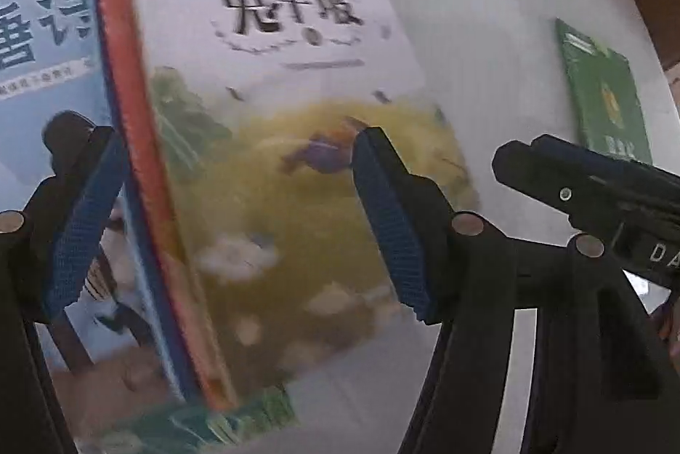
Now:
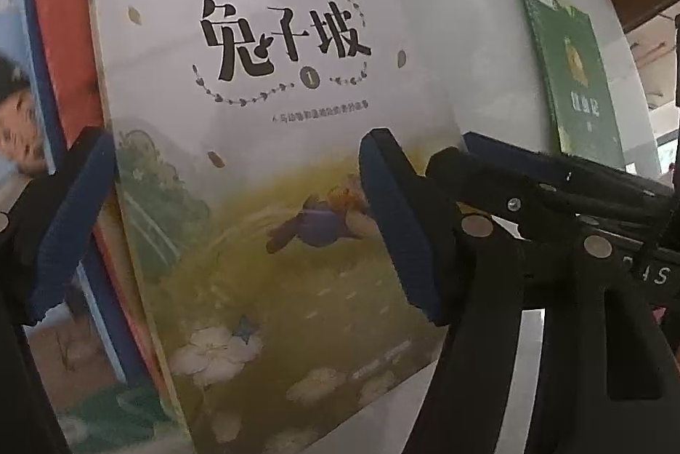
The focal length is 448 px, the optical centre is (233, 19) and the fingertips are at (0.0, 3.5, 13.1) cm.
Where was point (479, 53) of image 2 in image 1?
[524, 94]
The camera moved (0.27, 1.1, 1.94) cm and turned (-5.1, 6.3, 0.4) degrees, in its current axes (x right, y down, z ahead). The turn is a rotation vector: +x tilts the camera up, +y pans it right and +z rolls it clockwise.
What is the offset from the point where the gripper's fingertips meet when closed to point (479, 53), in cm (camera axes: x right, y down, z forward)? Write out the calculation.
Same point in image 1: (524, 94)
Lens distortion: too large to triangulate
Estimated depth ≈ 27.7 cm
Right of the camera ≈ 17.2 cm
Down from the camera ≈ 2.4 cm
Offset = (right, down, depth) − fingertips = (17.2, 2.4, 27.7) − (0.0, 3.5, 13.1) = (17.2, -1.1, 14.6) cm
Would closing now pinch that exact spot? no
